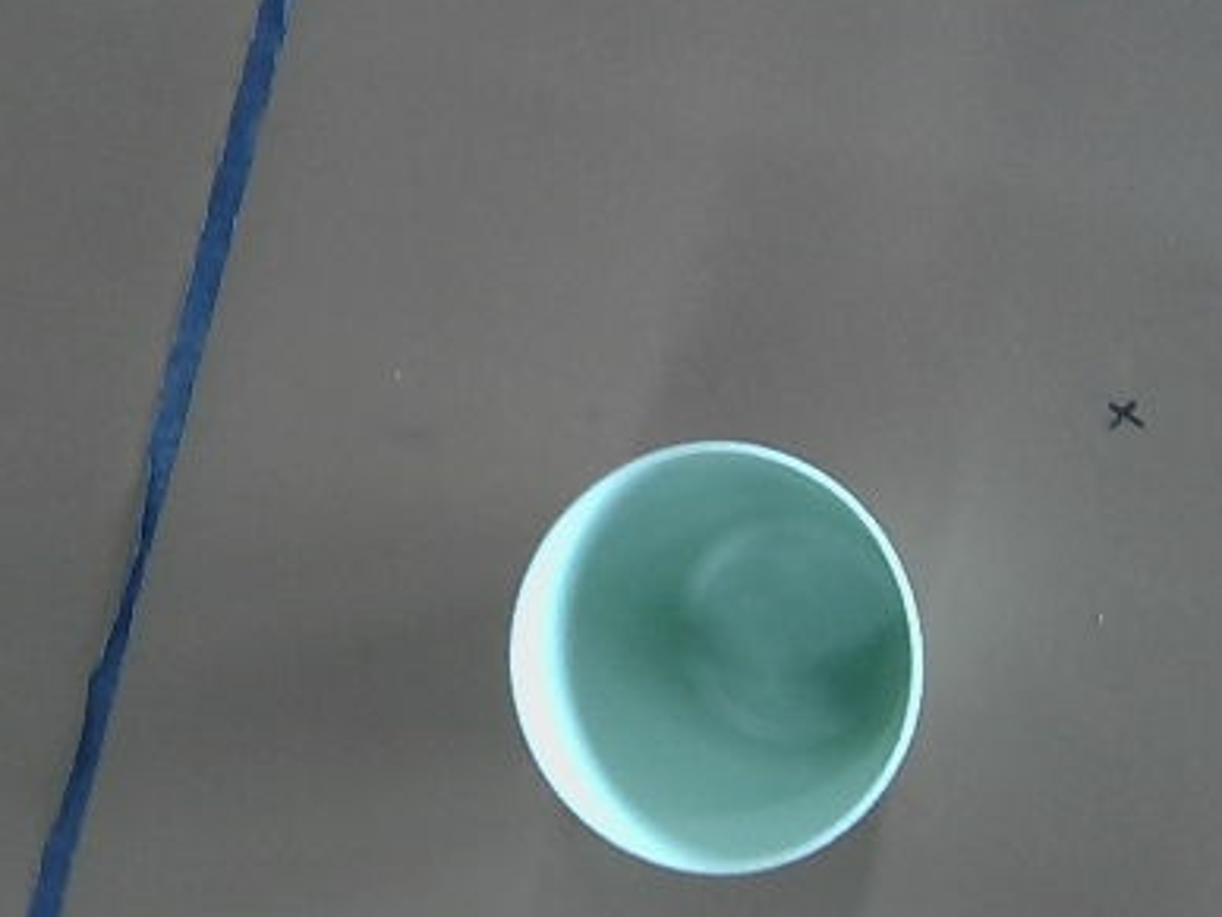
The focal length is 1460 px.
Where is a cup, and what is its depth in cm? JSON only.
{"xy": [719, 650], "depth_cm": 34.1}
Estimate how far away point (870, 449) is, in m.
0.338
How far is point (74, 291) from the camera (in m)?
0.396
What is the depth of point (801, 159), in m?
0.345
